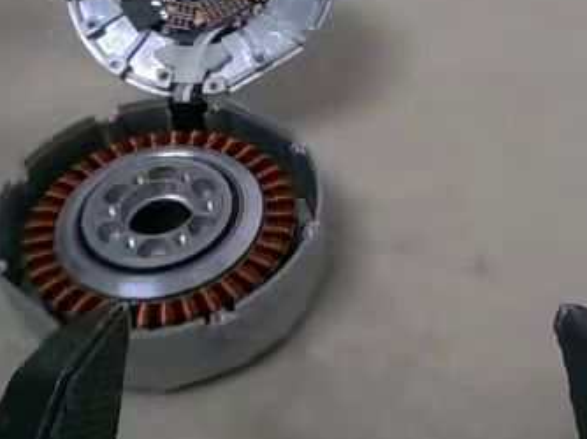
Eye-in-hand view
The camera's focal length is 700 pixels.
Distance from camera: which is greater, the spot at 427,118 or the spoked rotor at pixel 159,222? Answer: spot at 427,118
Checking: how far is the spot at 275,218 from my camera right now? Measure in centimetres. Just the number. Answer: 18.3
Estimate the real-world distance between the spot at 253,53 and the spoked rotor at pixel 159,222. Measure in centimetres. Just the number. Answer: 5.7
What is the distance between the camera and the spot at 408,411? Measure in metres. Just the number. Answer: 0.164
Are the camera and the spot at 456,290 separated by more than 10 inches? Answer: No
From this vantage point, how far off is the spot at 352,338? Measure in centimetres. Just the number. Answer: 17.9
